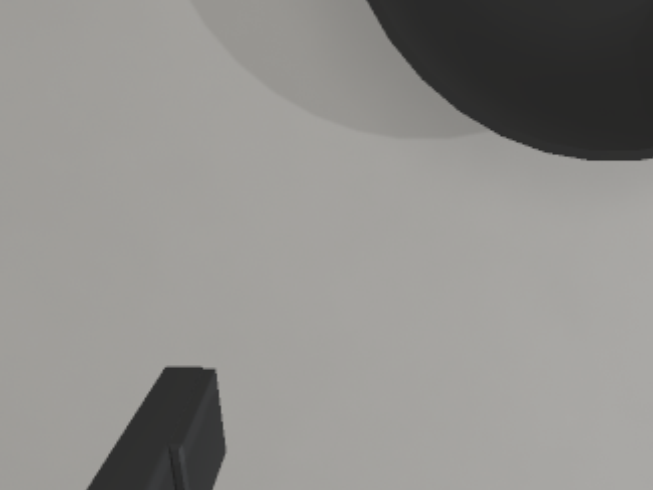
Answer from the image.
The depth at the surface at (388, 462) is 12.5in.
Along the camera's viewing axis, the surface at (597, 39) is 11.7in out.
The depth at the surface at (49, 65) is 12.2in.
The range from the camera to the surface at (571, 123) is 10.9in.
The surface at (205, 141) lies at roughly 12.2in from the camera.
